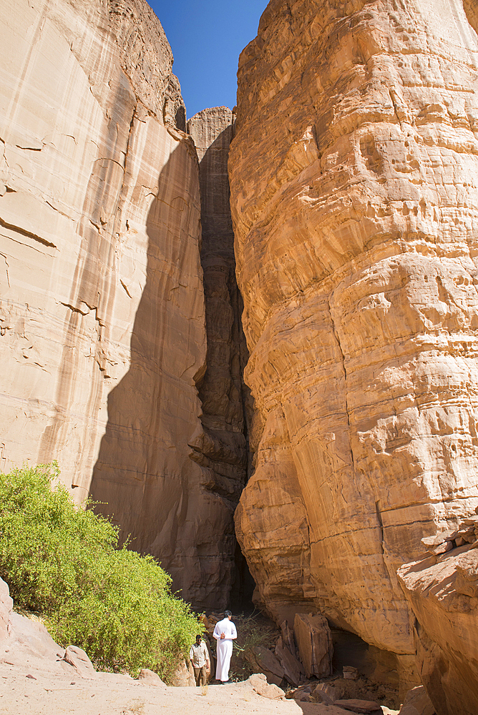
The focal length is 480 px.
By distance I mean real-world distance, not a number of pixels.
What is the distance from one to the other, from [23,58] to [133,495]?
1407cm

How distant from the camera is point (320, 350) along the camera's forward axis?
37.9 feet

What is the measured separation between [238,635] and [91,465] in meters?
5.95

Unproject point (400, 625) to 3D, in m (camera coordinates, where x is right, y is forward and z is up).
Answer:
(2.94, 8.79, -4.90)

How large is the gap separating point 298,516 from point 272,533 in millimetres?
899

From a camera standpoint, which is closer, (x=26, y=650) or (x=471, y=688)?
(x=471, y=688)

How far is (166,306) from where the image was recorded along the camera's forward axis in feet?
57.9

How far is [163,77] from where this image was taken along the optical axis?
2103 centimetres

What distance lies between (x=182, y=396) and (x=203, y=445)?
1.87 m

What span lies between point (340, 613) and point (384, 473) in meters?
3.56

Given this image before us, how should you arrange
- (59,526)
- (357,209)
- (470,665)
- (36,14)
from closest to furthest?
(470,665) → (59,526) → (357,209) → (36,14)

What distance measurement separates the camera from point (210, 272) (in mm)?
21984

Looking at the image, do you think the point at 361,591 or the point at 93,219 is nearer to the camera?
the point at 361,591

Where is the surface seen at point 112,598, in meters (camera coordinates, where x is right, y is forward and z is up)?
(-2.30, 8.77, -4.39)

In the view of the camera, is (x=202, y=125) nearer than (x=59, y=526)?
No

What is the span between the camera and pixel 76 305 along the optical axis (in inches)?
576

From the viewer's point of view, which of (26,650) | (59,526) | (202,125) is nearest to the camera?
(26,650)

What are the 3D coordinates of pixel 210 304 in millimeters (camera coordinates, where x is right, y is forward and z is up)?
(-1241, 21156, 2309)

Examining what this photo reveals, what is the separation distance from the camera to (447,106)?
1188cm

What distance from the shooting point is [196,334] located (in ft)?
60.2

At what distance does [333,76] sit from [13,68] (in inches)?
383

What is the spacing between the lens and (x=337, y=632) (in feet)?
37.0

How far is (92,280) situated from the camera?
15367mm
